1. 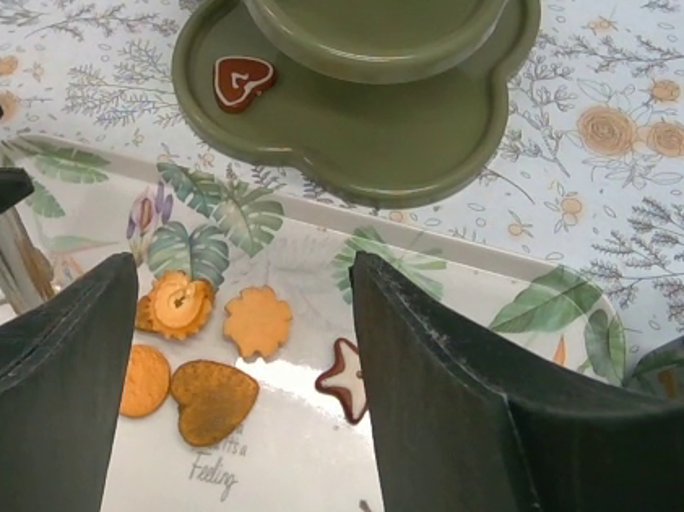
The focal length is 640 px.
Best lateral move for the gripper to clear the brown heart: right.
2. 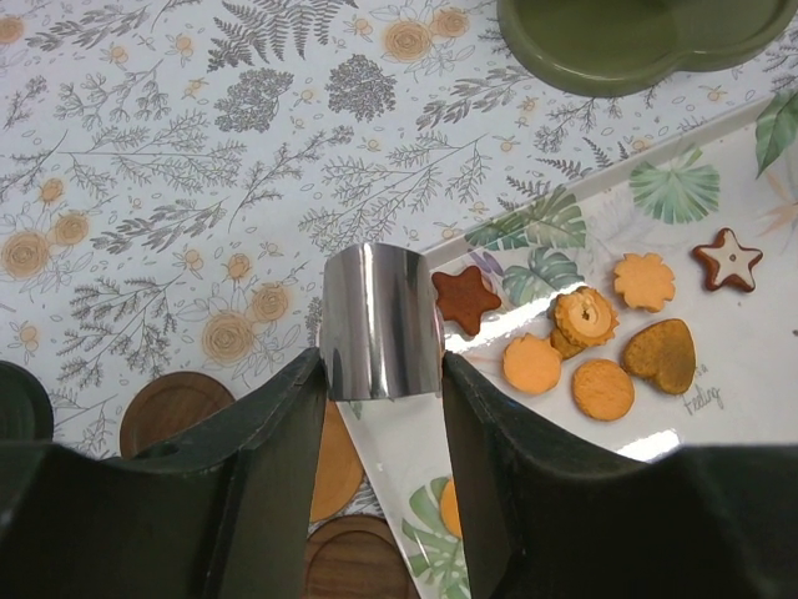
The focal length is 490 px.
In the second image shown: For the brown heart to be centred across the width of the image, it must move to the left.
